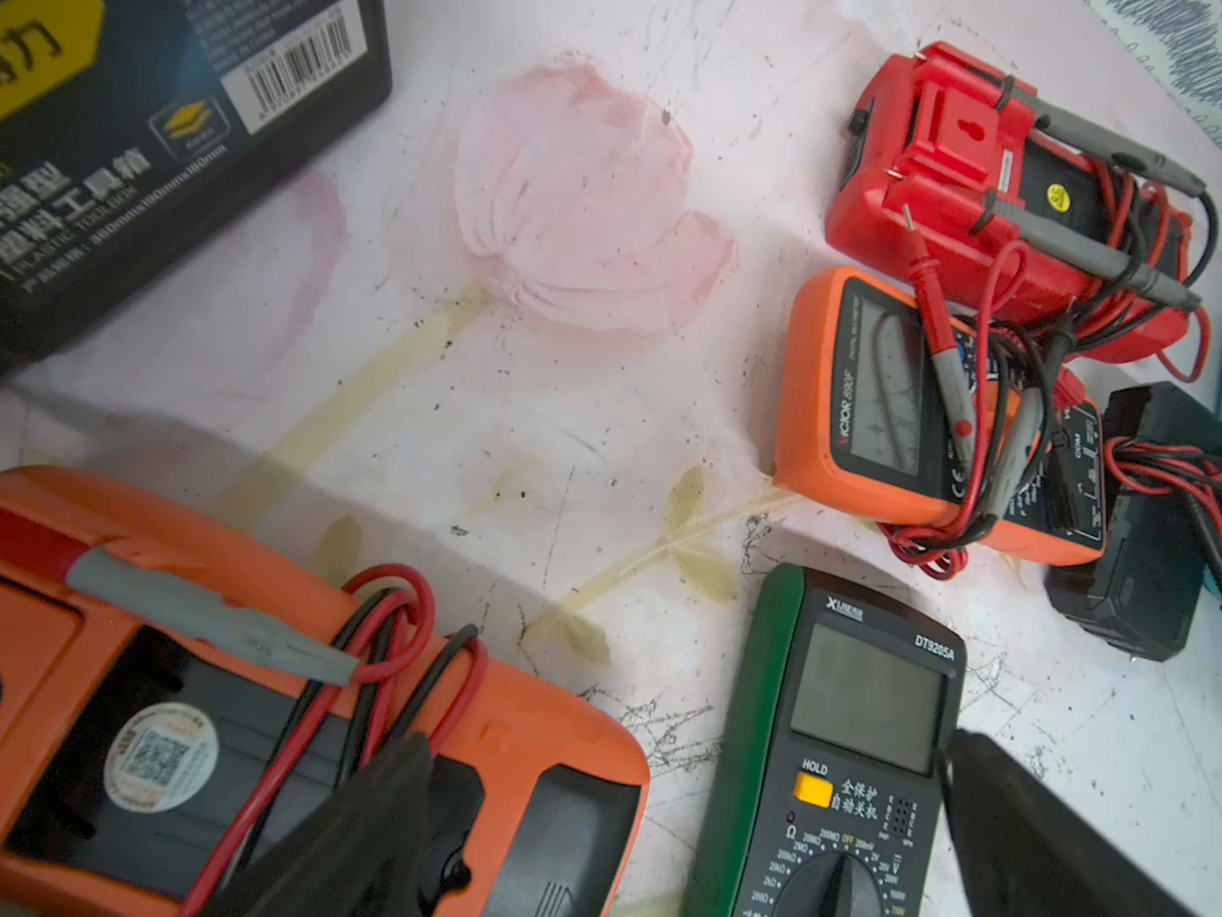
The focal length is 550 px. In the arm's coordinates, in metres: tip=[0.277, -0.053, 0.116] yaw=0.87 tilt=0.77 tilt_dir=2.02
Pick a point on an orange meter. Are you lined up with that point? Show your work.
Orange meter: at (176, 702)
Spot straight below the gripper: (582, 682)
Offset right in the picture ≈ -0.096 m
Offset up in the picture ≈ 0.007 m (measured in the arm's xy plane; from this camera angle, the point appears below the landing spot)
Picture right, in the arm's axes = (cos(yaw), sin(yaw)) = (cos(0.87), sin(0.87)) = (0.645, 0.764)
Picture up, in the arm's axes = (-sin(yaw), cos(yaw)) = (-0.764, 0.645)
Move = offset right * picture right + offset up * picture up = -0.096 * (0.645, 0.764) + 0.007 * (-0.764, 0.645) = (-0.067, -0.069) m
New position = tip + move = (0.277, -0.053) + (-0.067, -0.069) = (0.210, -0.122) m
Length of the move = sqrt((-0.067)^2 + (-0.069)^2) = 0.096 m
Lined up (within 0.02 m)? 0.096 >= 0.02, so no
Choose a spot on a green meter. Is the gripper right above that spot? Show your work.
Green meter: at (848, 744)
Spot straight below the gripper: (582, 682)
Offset right in the picture ≈ 0.090 m
Offset up in the picture ≈ -0.021 m
Picture right, in the arm's axes = (cos(yaw), sin(yaw)) = (cos(0.87), sin(0.87)) = (0.645, 0.764)
Picture up, in the arm's axes = (-sin(yaw), cos(yaw)) = (-0.764, 0.645)
Move = offset right * picture right + offset up * picture up = 0.090 * (0.645, 0.764) + (-0.021) * (-0.764, 0.645) = (0.074, 0.055) m
New position = tip + move = (0.277, -0.053) + (0.074, 0.055) = (0.351, 0.002) m
Length of the move = sqrt(0.074^2 + 0.055^2) = 0.092 m
Lined up (within 0.02 m)? 0.092 >= 0.02, so no
